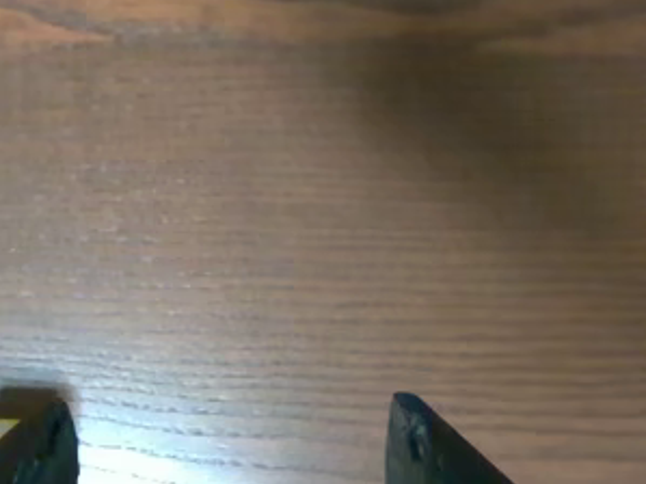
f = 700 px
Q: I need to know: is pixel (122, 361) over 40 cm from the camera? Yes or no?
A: No.
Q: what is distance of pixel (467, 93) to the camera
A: I'd estimate 27.1 cm.
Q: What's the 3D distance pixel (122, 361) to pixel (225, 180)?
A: Roughly 7.8 cm.
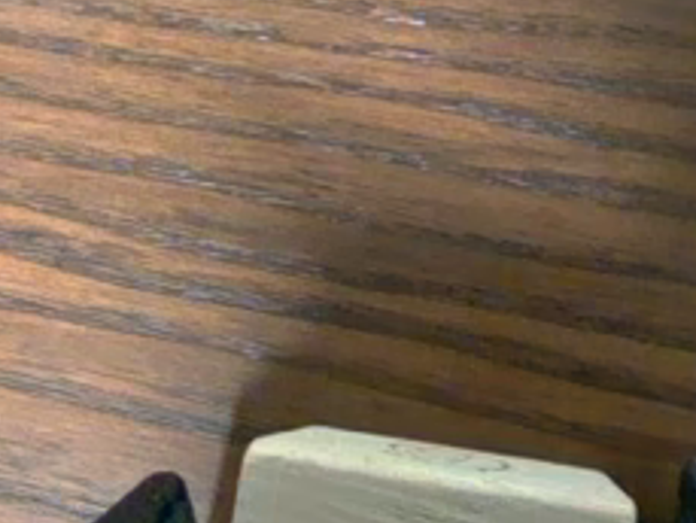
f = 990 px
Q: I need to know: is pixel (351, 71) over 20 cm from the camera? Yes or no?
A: No.
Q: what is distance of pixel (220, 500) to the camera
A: I'd estimate 11.0 cm.
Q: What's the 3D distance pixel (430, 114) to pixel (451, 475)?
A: Roughly 4.9 cm.
